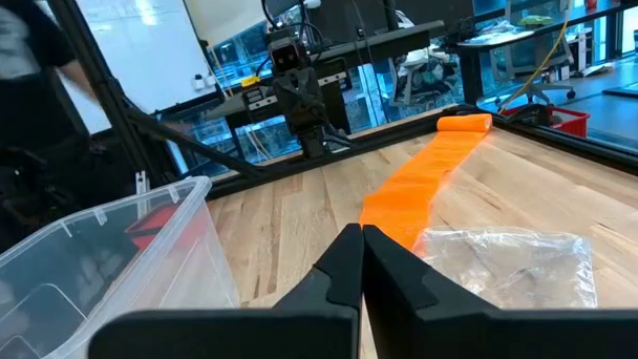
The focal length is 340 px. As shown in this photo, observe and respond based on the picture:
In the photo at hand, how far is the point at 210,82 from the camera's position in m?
3.159

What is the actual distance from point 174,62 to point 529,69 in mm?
3091

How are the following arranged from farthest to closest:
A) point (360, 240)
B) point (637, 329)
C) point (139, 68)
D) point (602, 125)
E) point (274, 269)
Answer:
point (139, 68)
point (602, 125)
point (274, 269)
point (360, 240)
point (637, 329)

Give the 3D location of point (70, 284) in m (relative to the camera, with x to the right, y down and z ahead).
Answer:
(-0.266, 0.113, 0.371)

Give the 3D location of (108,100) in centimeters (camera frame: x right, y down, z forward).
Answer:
(-41.1, -15.5, 67.5)

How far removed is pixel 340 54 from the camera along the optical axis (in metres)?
1.025

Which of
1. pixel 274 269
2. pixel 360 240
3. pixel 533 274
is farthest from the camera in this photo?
pixel 274 269

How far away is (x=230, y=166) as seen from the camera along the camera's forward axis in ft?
2.473

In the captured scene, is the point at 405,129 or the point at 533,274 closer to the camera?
the point at 533,274

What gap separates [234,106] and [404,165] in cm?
68.8

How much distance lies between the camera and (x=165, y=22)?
286.3cm

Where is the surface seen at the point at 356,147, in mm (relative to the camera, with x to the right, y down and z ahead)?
(85, -72, 766)

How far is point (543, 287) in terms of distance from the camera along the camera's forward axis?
286 millimetres

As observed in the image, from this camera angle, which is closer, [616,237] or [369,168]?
[616,237]

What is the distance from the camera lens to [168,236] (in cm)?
24.9

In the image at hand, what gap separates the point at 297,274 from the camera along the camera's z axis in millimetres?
412

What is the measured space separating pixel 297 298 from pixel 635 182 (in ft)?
1.613

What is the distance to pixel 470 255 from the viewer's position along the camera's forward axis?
0.352 metres

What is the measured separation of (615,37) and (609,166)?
4.229 metres

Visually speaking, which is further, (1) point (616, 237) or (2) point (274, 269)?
(2) point (274, 269)

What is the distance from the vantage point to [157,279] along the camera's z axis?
9.26 inches

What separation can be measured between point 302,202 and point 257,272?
19.2cm

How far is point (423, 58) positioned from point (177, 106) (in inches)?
84.40
